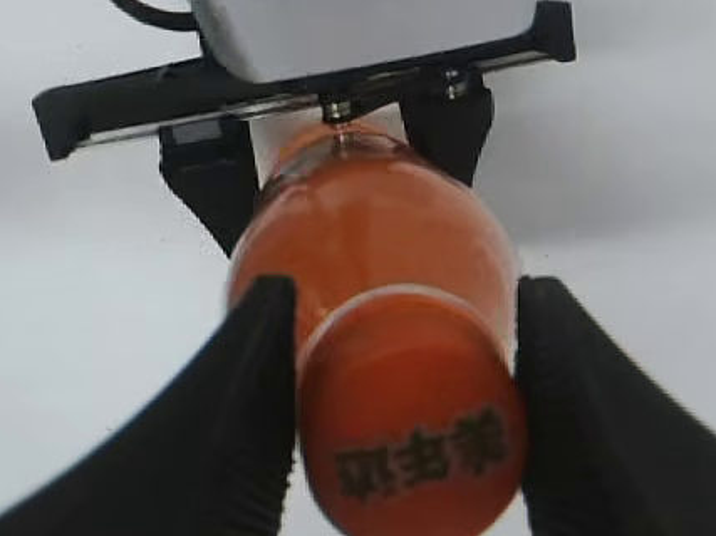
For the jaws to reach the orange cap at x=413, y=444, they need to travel 0.000 m to the right, 0.000 m down and 0.020 m back.
